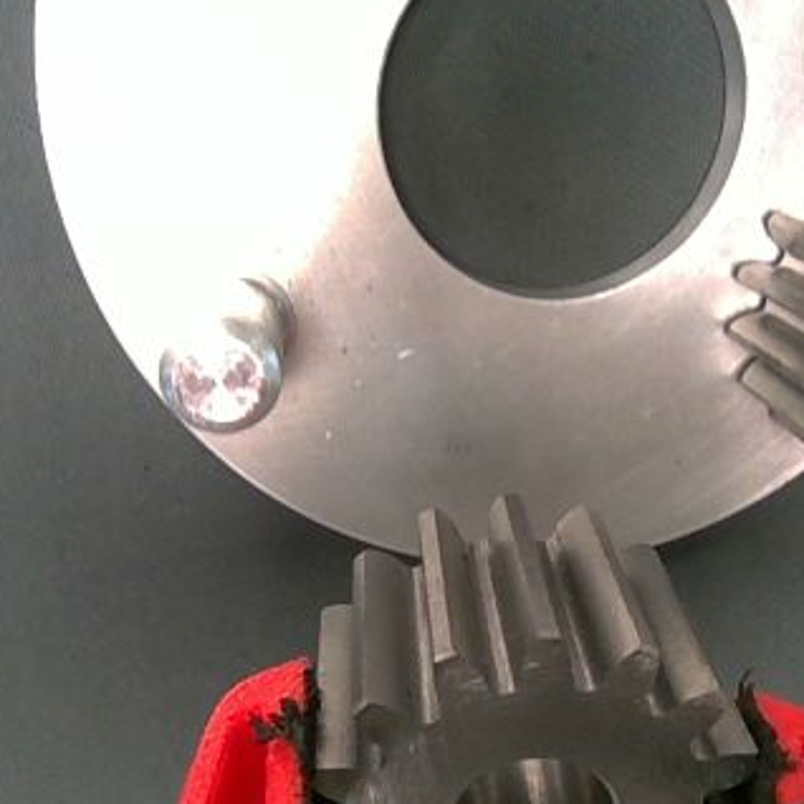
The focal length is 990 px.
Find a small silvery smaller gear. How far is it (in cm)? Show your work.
Pixel: (534, 737)
Endpoints: (316, 768), (728, 697)
Size in the image = sqrt((728 - 316)^2 + (768 - 697)^2) = 418 px
Real size ≈ 3.5 cm
Distance from the camera = focal length * real size / size in the image = 990 * 3.5 / 418 = 8.3 cm
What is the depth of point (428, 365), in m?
0.148
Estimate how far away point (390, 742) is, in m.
0.083
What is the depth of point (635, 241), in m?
0.151
